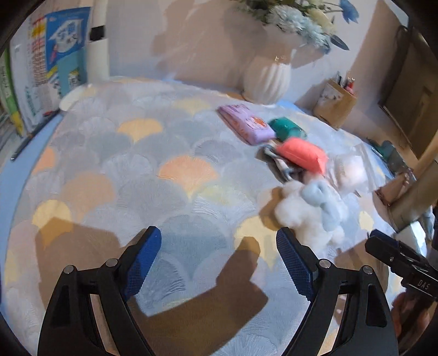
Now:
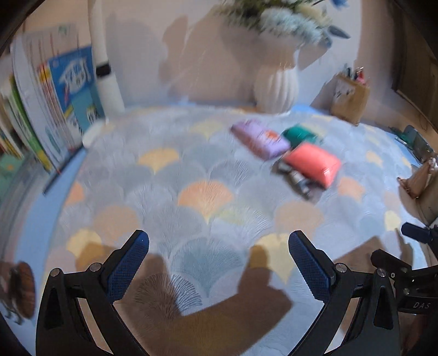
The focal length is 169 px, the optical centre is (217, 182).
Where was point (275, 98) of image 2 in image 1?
[264, 88]
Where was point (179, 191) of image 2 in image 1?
[160, 163]
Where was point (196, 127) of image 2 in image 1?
[182, 103]
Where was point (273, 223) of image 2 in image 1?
[257, 206]
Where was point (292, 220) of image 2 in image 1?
[275, 206]
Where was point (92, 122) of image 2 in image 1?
[72, 87]
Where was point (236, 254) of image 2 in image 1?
[220, 235]
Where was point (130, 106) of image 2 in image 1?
[114, 75]
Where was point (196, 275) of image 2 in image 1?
[177, 256]
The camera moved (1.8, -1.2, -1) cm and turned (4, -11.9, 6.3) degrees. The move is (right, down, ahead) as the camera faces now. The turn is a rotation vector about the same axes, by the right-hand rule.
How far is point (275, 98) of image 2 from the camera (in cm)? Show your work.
Match in image 1: (264, 88)
Lens distortion: too large to triangulate
Depth by eye: about 26.5 cm
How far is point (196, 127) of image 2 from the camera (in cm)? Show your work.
Match in image 1: (182, 103)
Lens distortion: too large to triangulate
Depth by eye: about 26.1 cm
